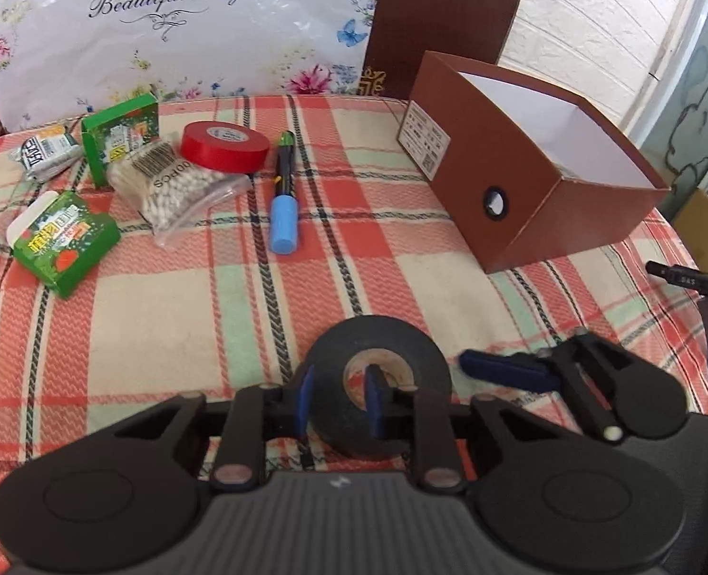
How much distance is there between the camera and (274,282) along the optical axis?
0.203 meters

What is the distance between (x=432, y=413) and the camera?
0.280 ft

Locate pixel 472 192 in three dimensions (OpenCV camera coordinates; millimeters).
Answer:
(91, -73, 254)

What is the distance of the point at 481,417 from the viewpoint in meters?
0.081

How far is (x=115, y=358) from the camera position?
152 millimetres

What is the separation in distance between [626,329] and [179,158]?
0.407m

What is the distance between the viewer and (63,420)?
123mm

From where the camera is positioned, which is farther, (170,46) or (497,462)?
(170,46)

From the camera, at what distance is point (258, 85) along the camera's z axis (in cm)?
35.3

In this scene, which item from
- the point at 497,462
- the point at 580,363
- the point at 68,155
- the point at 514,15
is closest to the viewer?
the point at 497,462

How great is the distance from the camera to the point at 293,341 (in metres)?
0.185

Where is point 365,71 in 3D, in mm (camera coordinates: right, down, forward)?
(18, -266, 380)

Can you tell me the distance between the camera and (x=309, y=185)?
26.2 cm

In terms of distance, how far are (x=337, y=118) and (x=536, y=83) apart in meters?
0.237

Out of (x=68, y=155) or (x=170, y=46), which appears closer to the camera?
(x=68, y=155)

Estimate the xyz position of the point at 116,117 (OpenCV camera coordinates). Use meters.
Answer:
(-0.163, -0.120, 0.185)

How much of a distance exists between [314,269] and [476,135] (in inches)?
6.12

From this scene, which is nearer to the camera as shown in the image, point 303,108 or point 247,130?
point 247,130

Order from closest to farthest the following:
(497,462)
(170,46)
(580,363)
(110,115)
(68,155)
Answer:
1. (497,462)
2. (580,363)
3. (110,115)
4. (68,155)
5. (170,46)

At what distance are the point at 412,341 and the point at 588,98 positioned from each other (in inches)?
27.11

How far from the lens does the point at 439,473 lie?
6.1cm

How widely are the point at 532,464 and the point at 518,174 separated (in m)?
0.199

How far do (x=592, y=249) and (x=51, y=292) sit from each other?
484mm
